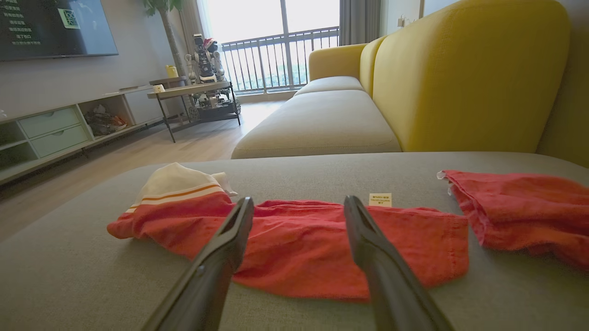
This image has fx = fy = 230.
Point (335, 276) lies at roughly 20.5cm from the camera.
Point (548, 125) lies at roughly 53.1cm from the camera.
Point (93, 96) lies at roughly 233.0cm from the camera.
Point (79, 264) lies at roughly 29.1cm from the camera.
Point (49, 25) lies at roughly 183.9cm from the camera.
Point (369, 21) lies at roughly 314.8cm from the camera.
